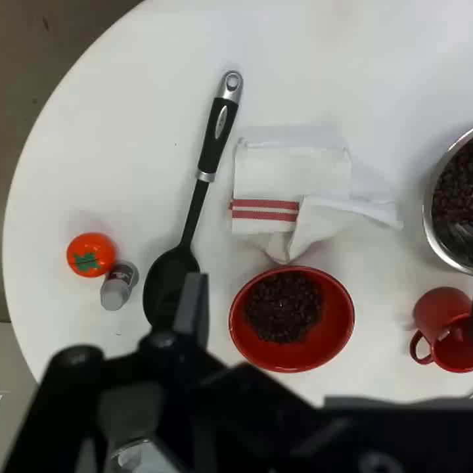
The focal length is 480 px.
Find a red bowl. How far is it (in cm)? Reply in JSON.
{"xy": [334, 336], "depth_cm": 60.4}
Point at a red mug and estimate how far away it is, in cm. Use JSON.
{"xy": [441, 308], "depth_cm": 58.1}
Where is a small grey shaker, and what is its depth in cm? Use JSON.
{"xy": [118, 287], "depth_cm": 59.6}
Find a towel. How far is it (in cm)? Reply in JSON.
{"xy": [291, 171], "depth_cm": 55.0}
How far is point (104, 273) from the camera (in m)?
0.620
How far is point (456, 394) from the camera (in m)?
0.704
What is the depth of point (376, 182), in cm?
57.3
